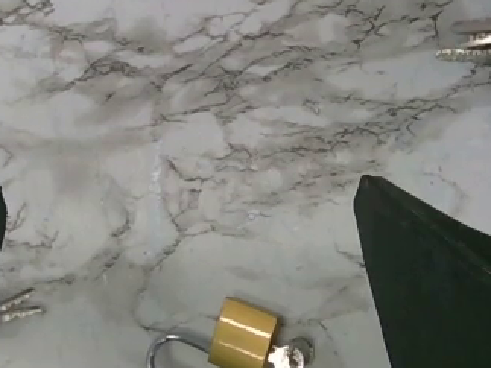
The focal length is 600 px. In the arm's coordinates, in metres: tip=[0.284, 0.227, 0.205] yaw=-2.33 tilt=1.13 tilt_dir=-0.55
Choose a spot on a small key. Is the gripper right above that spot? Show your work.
Small key: at (289, 358)
Spot straight below the gripper: (333, 221)
Gap right in the image: about -0.027 m
Gap up in the image: about -0.071 m
Image right, in the arm's axes = (cos(yaw), sin(yaw)) = (cos(-2.33), sin(-2.33)) = (-0.688, -0.725)
Image up, in the arm's axes = (-sin(yaw), cos(yaw)) = (0.725, -0.688)
Move = gap right * image right + gap up * image up = -0.027 * (-0.688, -0.725) + (-0.071) * (0.725, -0.688) = (-0.033, 0.068) m
New position = tip + move = (0.284, 0.227) + (-0.033, 0.068) = (0.251, 0.295) m
Distance to move = sqrt((-0.033)^2 + 0.068^2) = 0.076 m
Lined up (within 0.02 m)? 0.076 >= 0.02, so no
